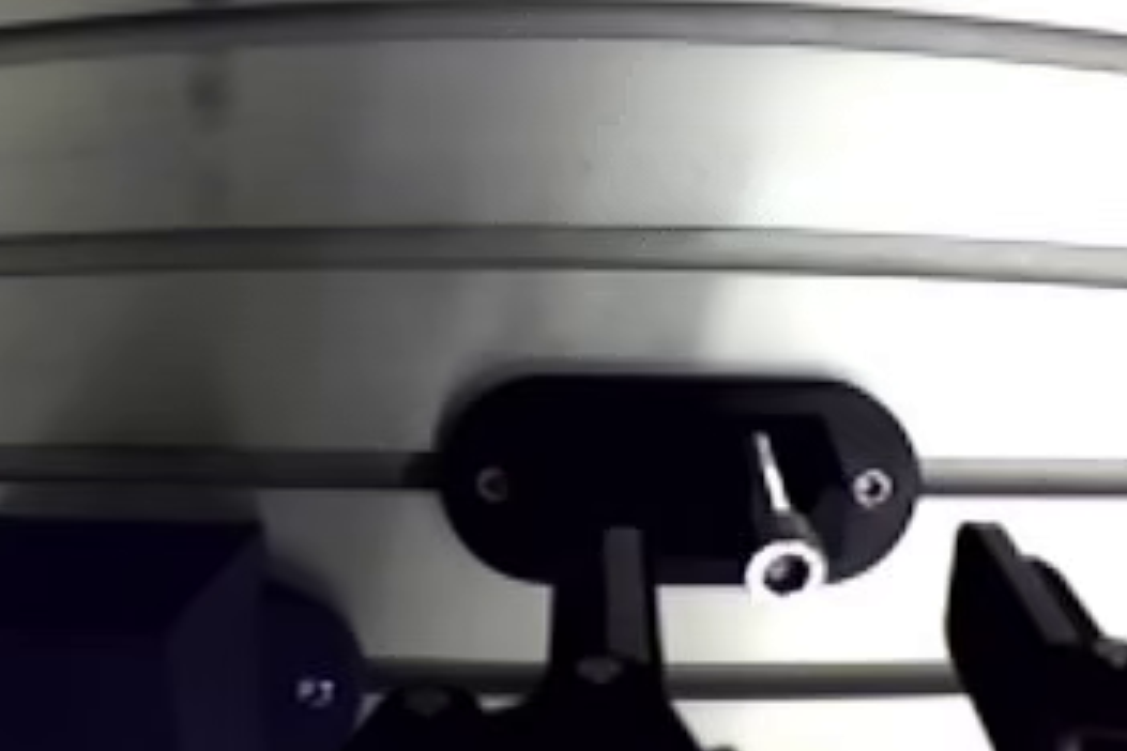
Operator: Before I do anything, I need to know how wide the black oval plate is. Measure in centimetres. Format: JSON
Robot: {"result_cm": 4.7}
Operator: How far apart, point to point, are the table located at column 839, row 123 and the black oval plate located at column 585, row 463 in centimetres? Format: JSON
Robot: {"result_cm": 9.2}
Operator: How much does the black oval plate measure along its longest side in centimetres? Format: JSON
Robot: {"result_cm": 10.6}
